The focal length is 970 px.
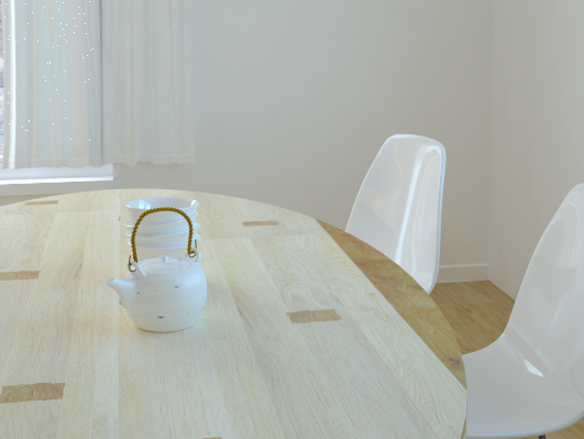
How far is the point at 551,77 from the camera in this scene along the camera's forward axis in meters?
3.76

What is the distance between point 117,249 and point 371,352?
34.0 inches

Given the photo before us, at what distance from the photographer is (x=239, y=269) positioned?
2101 mm

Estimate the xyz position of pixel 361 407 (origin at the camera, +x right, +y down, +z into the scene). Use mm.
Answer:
(98, 262, 1399)

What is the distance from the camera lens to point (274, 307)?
184 centimetres

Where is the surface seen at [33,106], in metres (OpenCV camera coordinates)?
(-1.06, -0.47, 4.00)

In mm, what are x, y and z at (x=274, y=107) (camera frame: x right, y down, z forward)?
(-77, -491, 4237)

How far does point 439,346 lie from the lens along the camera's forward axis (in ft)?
5.37

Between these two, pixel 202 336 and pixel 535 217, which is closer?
pixel 202 336

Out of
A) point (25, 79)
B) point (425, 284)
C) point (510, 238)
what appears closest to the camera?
point (425, 284)

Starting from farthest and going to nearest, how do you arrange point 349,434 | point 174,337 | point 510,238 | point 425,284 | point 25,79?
1. point 510,238
2. point 25,79
3. point 425,284
4. point 174,337
5. point 349,434

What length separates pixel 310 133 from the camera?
429cm

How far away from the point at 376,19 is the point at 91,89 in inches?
50.1

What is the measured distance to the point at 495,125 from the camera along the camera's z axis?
172 inches

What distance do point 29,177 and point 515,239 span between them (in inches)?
83.0

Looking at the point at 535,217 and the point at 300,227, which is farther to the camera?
the point at 535,217

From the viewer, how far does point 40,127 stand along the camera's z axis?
3969mm

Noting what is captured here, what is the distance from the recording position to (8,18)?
394 centimetres

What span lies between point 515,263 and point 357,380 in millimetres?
2883

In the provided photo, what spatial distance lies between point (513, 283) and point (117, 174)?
1781mm

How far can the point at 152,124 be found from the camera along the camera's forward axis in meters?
4.08

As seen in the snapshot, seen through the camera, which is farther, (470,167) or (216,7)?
(470,167)

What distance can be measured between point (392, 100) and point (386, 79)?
0.10m
